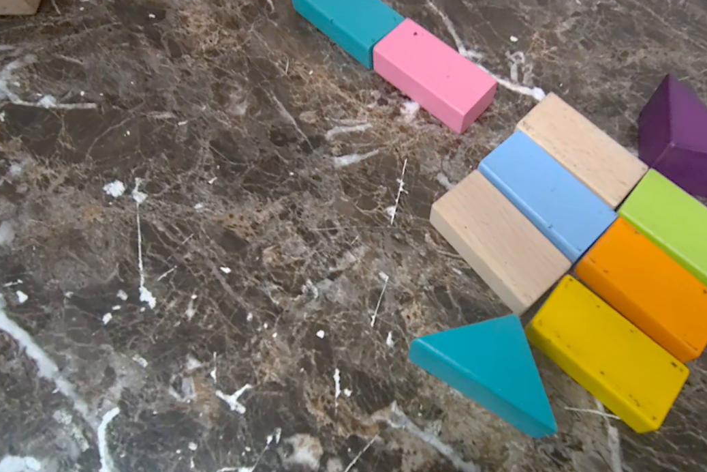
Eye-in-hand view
How wide should I open the fingers to get around the yellow block located at <579, 331> (inches)? Answer in JSON.
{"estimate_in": 1.2}
